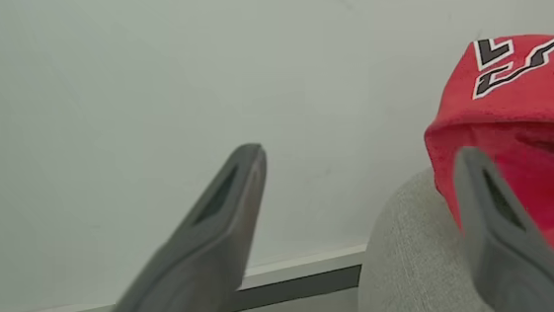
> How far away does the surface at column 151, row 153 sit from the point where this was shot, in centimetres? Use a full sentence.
From the viewpoint of this photo, the surface at column 151, row 153 is 61 centimetres away.
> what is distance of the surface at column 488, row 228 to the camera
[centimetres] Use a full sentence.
Measured from the camera, the surface at column 488, row 228 is 8 centimetres away.
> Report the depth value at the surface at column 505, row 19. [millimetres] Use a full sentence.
The surface at column 505, row 19 lies at roughly 521 millimetres from the camera.
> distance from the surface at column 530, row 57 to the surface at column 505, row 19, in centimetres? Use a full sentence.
The 3D distance between the surface at column 530, row 57 and the surface at column 505, row 19 comes to 35 centimetres.
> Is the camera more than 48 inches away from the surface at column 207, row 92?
no
